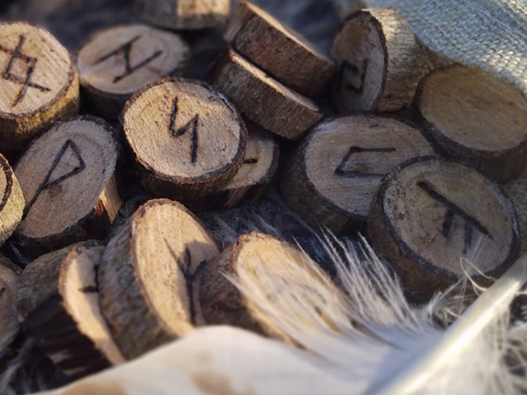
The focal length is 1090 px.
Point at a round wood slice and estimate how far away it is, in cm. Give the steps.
Position in the image: (153, 275)
Opposite edges: (127, 356), (175, 201)
Apparent span = sqrt((175 - 127)^2 + (356 - 201)^2) = 162 px
Real span ≈ 2.5 cm
Distance from the camera = focal length * real span / apparent span = 1090 * 2.5 / 162 = 16.8 cm
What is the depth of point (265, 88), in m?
0.193
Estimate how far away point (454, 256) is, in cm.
17.8
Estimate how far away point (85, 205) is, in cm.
18.4
